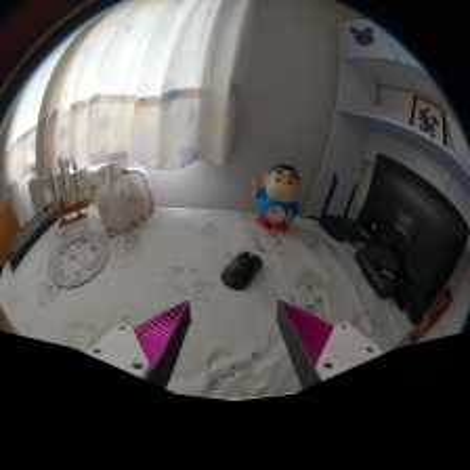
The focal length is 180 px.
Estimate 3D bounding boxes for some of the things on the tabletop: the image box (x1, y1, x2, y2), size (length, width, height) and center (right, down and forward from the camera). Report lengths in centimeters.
black computer mouse: [220, 252, 262, 290], [10.2, 6.3, 2.9], [1.6, 8.4, 42.4] cm

